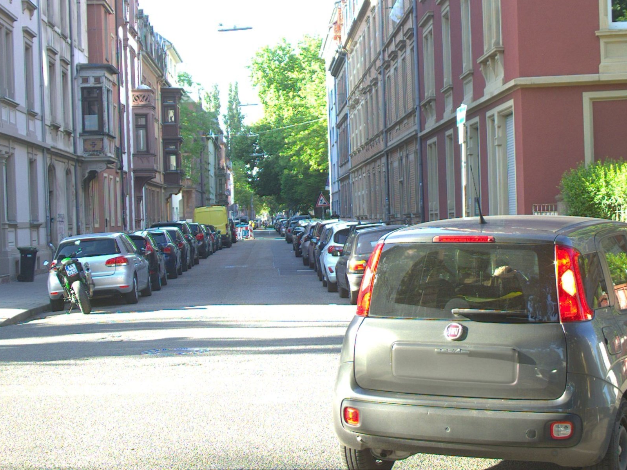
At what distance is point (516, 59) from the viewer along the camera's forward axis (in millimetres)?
28140

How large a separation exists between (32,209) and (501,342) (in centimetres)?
3202

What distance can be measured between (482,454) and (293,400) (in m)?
4.19

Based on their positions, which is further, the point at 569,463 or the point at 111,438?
the point at 111,438

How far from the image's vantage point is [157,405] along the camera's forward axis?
1074cm

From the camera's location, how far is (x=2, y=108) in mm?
34208

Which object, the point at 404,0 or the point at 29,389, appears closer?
the point at 29,389

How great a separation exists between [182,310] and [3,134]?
1218 cm

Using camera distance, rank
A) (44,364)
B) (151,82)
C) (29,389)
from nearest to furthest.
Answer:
(29,389), (44,364), (151,82)

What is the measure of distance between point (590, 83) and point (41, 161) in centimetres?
1865

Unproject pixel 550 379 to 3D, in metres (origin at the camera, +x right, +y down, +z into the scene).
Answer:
(1.20, 0.73, 6.82)

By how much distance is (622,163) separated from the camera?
2627 cm

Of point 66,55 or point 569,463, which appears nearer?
point 569,463

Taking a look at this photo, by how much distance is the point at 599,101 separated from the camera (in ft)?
86.3

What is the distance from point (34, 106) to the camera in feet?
126

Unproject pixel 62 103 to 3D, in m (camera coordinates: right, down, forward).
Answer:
(-8.17, -4.25, 43.60)

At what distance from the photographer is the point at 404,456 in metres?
7.10

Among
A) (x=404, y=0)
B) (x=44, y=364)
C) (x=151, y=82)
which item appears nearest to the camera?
(x=44, y=364)

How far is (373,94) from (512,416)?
205 ft

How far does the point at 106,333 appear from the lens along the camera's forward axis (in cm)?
1867

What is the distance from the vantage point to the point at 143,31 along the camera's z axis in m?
69.4

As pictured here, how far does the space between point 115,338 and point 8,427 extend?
8234 mm

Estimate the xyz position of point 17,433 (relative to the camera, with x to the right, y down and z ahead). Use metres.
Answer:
(-2.14, 1.43, 9.67)
